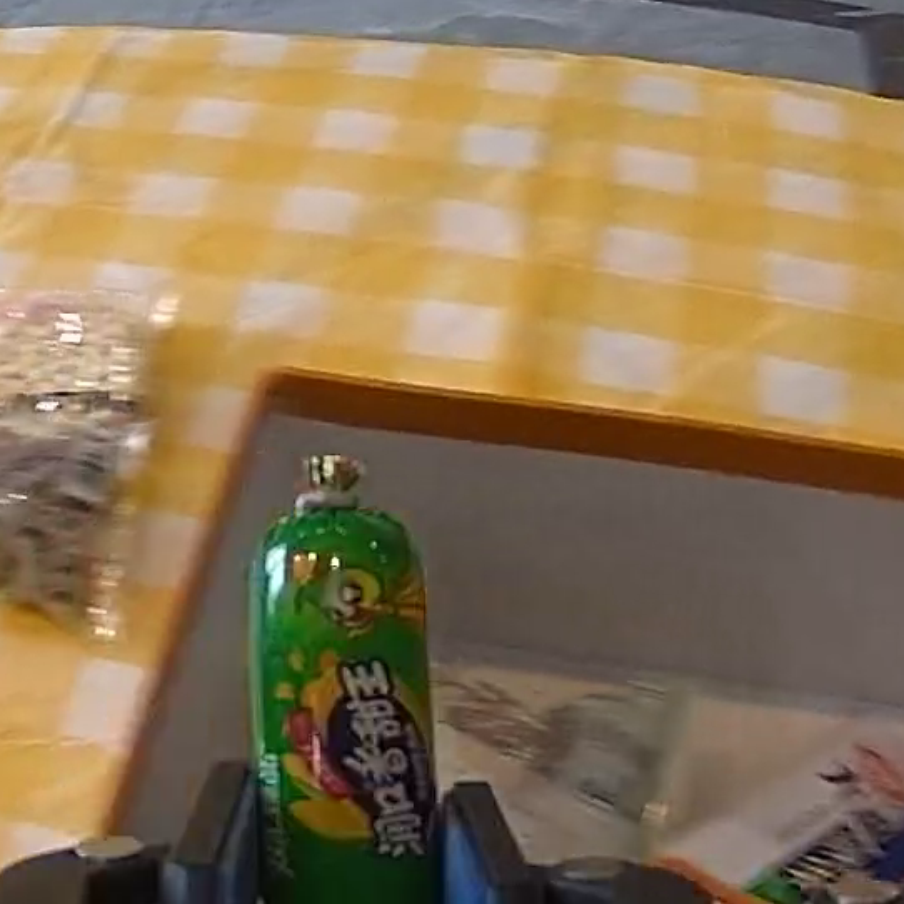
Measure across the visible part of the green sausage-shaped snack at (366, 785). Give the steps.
Real size ≈ 2.0 cm
Opposite edges: (256, 791), (438, 782)
Size in the image = √((438 - 256)² + (791 - 782)²) = 182 px
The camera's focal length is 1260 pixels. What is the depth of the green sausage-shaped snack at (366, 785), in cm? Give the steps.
Distance = focal length × real size / size in the image = 1260 × 2.0 / 182 = 13.8 cm
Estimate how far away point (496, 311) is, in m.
0.453
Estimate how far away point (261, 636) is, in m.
0.140
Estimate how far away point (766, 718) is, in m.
0.349
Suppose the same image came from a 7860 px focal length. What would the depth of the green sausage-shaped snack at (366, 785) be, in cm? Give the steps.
Distance = focal length × real size / size in the image = 7860 × 2.0 / 182 = 86.4 cm
